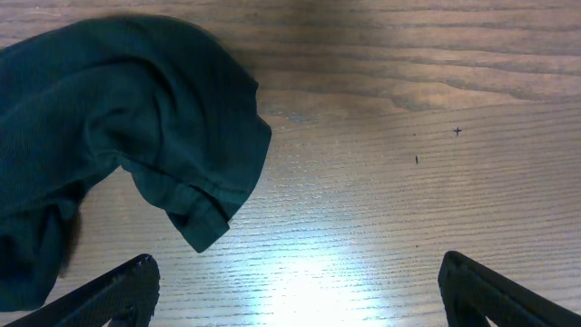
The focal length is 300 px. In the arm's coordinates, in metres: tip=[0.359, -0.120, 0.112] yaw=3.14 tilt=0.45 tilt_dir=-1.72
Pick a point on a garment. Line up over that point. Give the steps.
Garment: at (128, 94)
Spot straight below the gripper: (279, 208)
Gap right in the picture ≈ -0.093 m
Gap up in the picture ≈ 0.074 m
Picture right, in the arm's axes = (cos(yaw), sin(yaw)) = (cos(3.14), sin(3.14)) = (-1.000, 0.002)
Picture up, in the arm's axes = (-sin(yaw), cos(yaw)) = (-0.002, -1.000)
Move = gap right · picture right + gap up · picture up = -0.093 · (-1.000, 0.002) + 0.074 · (-0.002, -1.000) = (0.093, -0.074) m
Target = tip + move = (0.359, -0.120) + (0.093, -0.074) = (0.452, -0.194) m
Distance to move = √(0.093² + (-0.074)²) = 0.119 m
Already lined up (within 0.02 m)? 0.119 ≥ 0.02, so no
